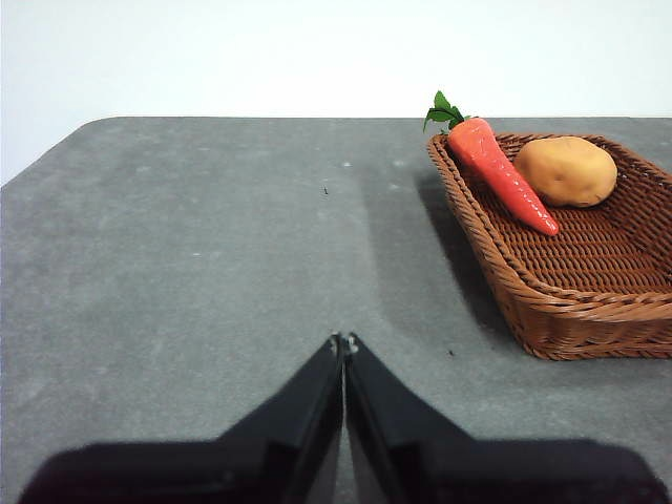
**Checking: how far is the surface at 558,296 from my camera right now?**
About 251 millimeters.

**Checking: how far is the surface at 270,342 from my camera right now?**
About 307 millimeters.

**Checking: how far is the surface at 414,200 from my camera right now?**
About 492 millimeters.

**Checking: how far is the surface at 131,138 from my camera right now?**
About 638 millimeters.

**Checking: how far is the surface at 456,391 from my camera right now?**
About 276 millimeters.

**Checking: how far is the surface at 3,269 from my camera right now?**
About 367 millimeters.

